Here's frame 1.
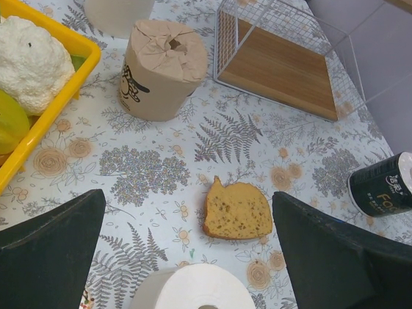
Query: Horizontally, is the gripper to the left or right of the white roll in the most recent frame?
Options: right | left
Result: right
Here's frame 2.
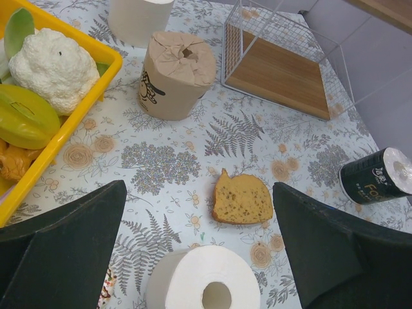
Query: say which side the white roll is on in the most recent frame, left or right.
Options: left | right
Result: left
